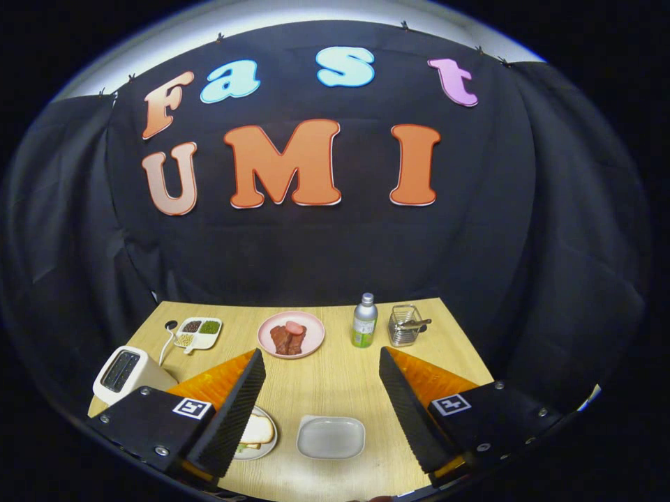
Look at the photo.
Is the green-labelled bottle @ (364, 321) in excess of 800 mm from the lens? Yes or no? No.
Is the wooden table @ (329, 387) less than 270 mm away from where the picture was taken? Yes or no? No.
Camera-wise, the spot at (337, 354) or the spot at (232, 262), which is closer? The closer one is the spot at (337, 354).
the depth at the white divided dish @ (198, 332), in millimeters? Roughly 612 mm.
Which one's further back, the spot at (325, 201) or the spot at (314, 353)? It would be the spot at (325, 201).
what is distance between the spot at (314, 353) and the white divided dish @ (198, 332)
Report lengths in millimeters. It's about 393 mm.
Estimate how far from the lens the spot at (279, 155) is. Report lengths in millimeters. Estimated at 638 mm.
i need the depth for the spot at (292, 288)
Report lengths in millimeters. It's about 854 mm away.
